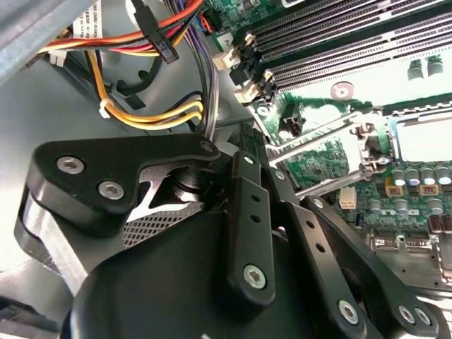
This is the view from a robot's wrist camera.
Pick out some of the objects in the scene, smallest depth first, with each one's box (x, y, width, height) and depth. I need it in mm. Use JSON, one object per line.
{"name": "metal lever", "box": [303, 196, 136, 142], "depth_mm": 82}
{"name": "black cable connector", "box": [132, 0, 47, 64], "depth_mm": 95}
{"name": "white plastic connector", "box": [213, 47, 28, 23], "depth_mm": 122}
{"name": "green motherboard", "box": [208, 0, 244, 234], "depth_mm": 132}
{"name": "white plastic connector", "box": [234, 82, 25, 22], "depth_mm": 134}
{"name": "cylindrical capacitor", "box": [435, 166, 17, 19], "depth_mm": 158}
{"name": "cylindrical capacitor", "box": [420, 167, 16, 18], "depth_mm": 162}
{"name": "cylindrical capacitor", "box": [405, 168, 15, 18], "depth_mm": 166}
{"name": "white plastic connector", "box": [48, 50, 19, 17], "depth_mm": 170}
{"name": "cylindrical capacitor", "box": [392, 169, 13, 17], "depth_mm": 170}
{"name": "cylindrical capacitor", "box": [427, 198, 17, 17], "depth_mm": 182}
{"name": "cylindrical capacitor", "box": [441, 214, 11, 20], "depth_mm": 193}
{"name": "cylindrical capacitor", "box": [395, 199, 13, 16], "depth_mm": 195}
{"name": "cylindrical capacitor", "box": [428, 215, 14, 19], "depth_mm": 196}
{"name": "white plastic connector", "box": [339, 187, 18, 23], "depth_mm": 197}
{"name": "cylindrical capacitor", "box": [369, 199, 13, 16], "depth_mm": 204}

